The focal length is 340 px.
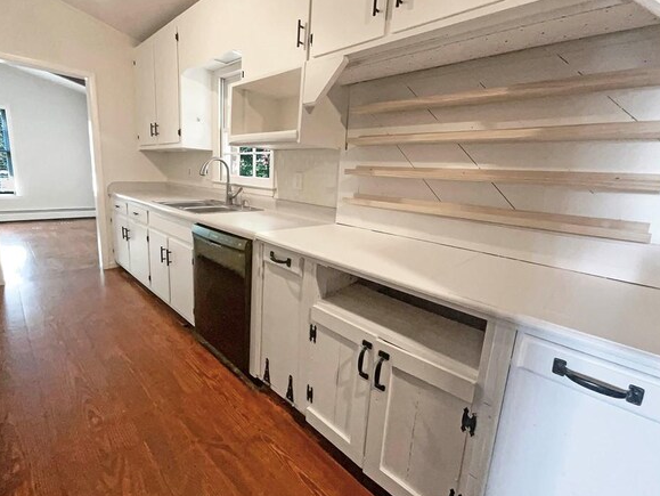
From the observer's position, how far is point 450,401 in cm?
100

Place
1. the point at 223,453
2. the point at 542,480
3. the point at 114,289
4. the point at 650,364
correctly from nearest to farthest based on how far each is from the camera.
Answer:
the point at 650,364
the point at 542,480
the point at 223,453
the point at 114,289

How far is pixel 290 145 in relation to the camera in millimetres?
1919

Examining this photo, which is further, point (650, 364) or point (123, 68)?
point (123, 68)

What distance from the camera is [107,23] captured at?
3.41 metres

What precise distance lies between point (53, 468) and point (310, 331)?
3.69 ft

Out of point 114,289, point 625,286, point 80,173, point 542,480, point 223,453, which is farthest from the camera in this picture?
point 80,173

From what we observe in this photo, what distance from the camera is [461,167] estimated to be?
144cm

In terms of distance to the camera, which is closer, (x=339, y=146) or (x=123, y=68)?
(x=339, y=146)

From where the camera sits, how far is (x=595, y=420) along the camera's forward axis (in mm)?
770

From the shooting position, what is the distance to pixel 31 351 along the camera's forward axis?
2.06m

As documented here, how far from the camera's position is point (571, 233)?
3.87 ft

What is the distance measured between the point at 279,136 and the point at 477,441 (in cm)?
153

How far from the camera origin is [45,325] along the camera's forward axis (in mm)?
2395

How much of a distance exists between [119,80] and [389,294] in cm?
385

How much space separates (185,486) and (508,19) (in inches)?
76.1

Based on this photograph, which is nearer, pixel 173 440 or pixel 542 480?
pixel 542 480

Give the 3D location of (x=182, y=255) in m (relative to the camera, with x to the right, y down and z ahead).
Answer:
(-1.03, 0.06, 2.34)

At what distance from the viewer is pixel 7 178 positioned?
606cm

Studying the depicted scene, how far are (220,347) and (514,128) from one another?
72.3 inches

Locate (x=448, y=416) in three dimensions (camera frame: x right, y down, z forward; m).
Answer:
(0.35, 0.50, 1.01)

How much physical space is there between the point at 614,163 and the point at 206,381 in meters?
2.05

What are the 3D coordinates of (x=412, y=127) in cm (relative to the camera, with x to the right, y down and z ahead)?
(38, -56, 159)
